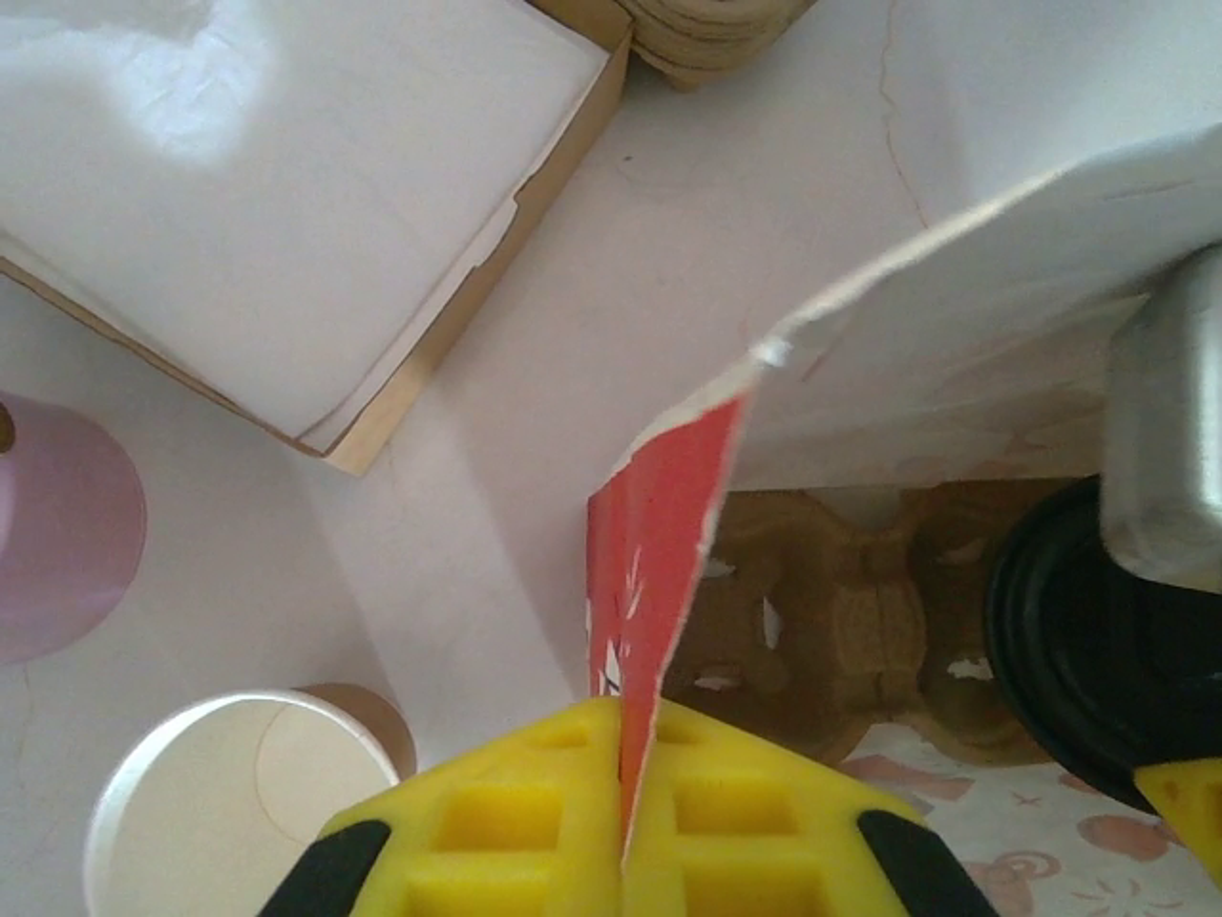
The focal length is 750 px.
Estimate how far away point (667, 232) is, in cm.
34.2
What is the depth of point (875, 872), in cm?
5.6
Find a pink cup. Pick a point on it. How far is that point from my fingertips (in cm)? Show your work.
Where the fingertips would meet: pixel (624, 737), depth ≈ 9.4 cm
Pink cup: pixel (58, 554), depth ≈ 25.5 cm
Forward = object depth - fingertip depth = 25.5 - 9.4 = 16.1 cm
Right of the fingertips ≈ -19.2 cm
Down from the fingertips ≈ -0.1 cm
Straight-line distance = sqrt(forward^2 + right^2 + down^2) = sqrt(16.1^2 + (-19.2)^2 + (-0.1)^2) = 25.1 cm
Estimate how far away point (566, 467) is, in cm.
32.4
